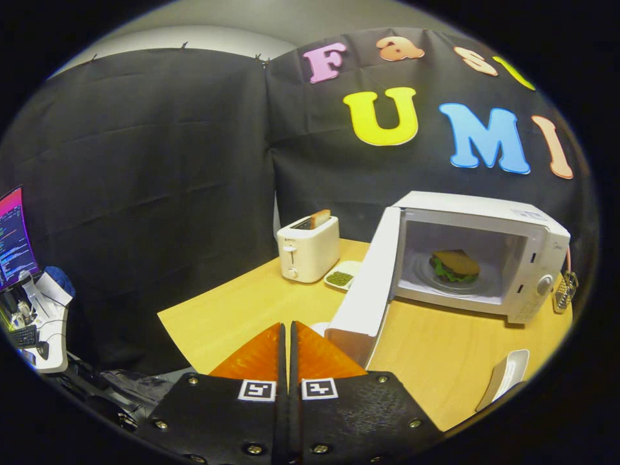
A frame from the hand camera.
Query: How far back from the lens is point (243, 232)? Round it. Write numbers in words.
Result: one hundred one centimetres
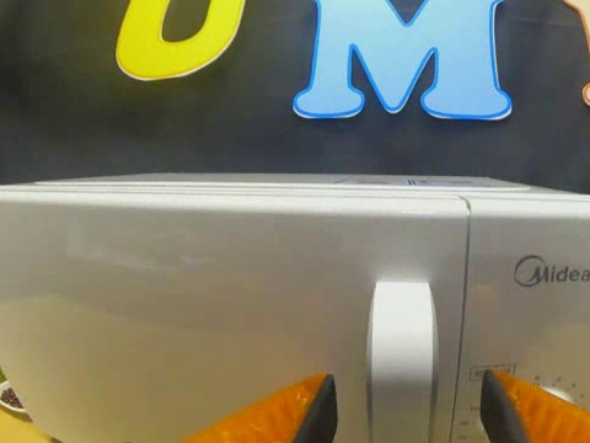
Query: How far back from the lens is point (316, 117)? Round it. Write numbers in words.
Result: fifty-nine centimetres
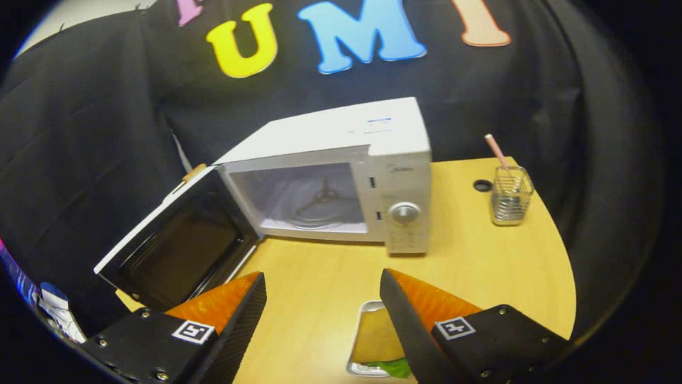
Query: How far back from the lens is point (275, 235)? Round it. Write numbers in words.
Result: fifty-four centimetres
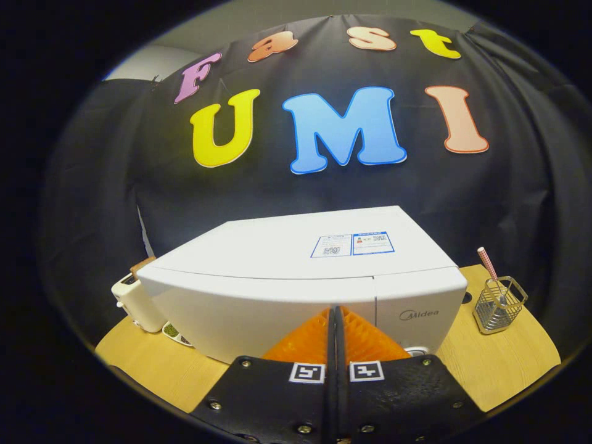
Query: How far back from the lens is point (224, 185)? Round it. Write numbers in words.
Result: sixty-six centimetres
